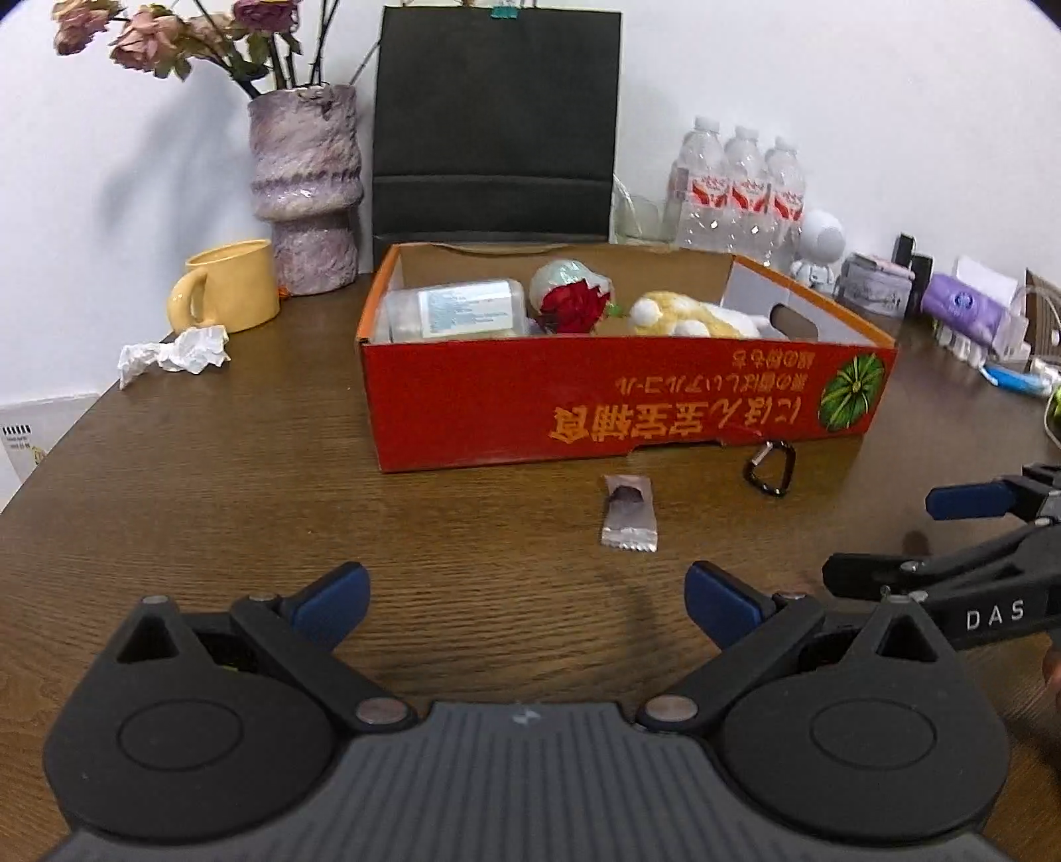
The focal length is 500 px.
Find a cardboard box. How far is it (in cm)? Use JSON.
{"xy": [605, 393], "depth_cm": 23.8}
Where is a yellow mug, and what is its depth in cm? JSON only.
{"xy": [226, 286], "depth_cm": 39.0}
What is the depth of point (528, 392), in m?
0.230
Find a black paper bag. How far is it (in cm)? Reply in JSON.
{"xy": [495, 115], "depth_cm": 42.7}
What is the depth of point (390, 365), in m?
0.209
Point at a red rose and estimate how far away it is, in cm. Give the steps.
Position in the image: (572, 306)
Endpoints: (541, 304), (605, 308)
Size in pixels = sqrt((605 - 541)**2 + (308 - 304)**2) = 64 px
Real size ~ 4.4 cm
Depth = focal length * real size / size in pixels = 500 * 4.4 / 64 = 34.4 cm
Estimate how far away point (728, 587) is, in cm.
11.5
